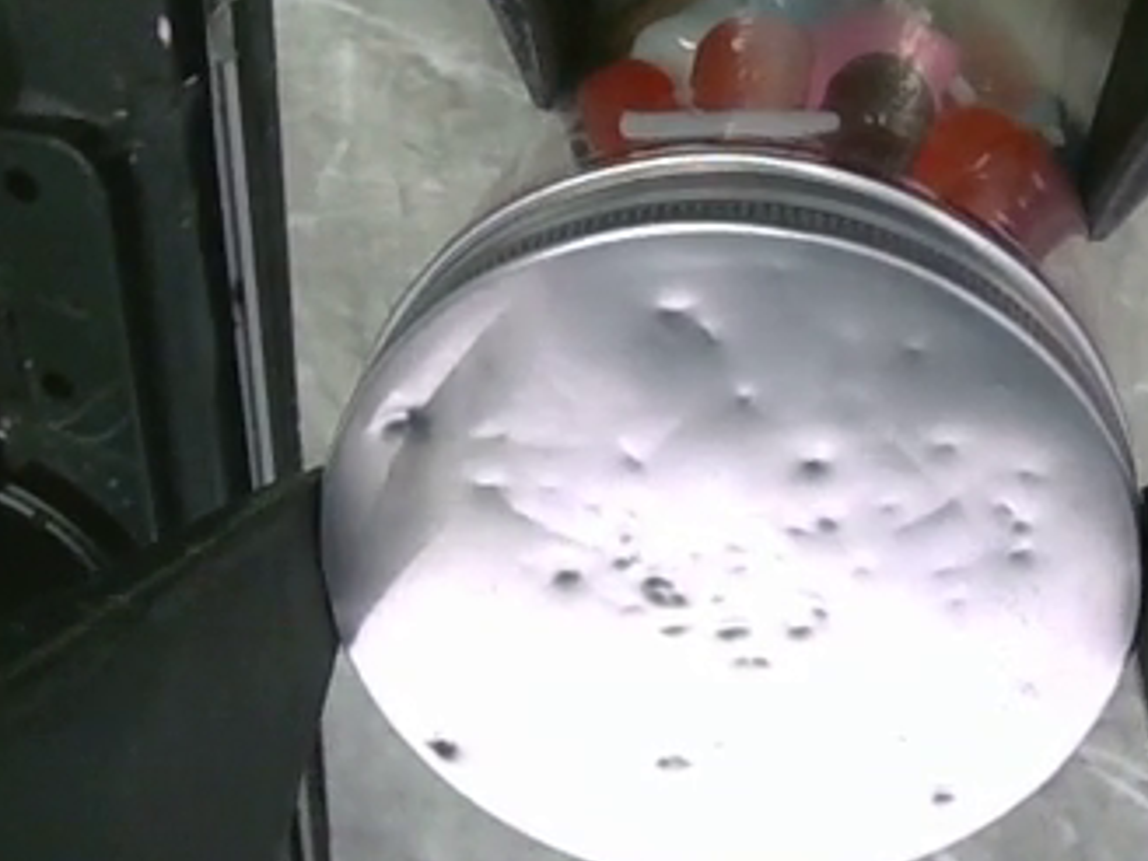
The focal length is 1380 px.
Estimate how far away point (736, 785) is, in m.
0.145
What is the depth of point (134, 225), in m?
0.243
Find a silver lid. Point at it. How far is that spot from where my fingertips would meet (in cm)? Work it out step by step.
Where the fingertips would meet: pixel (730, 510), depth: about 14.9 cm
Silver lid: pixel (733, 547), depth: about 13.5 cm
Ahead = object depth - fingertip depth = 13.5 - 14.9 = -1.4 cm
Right of the fingertips: about 0.1 cm
Down from the fingertips: about 0.2 cm
Straight-line distance = sqrt(ahead^2 + right^2 + down^2) = sqrt((-1.4)^2 + 0.1^2 + 0.2^2) = 1.4 cm
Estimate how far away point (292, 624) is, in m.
0.134
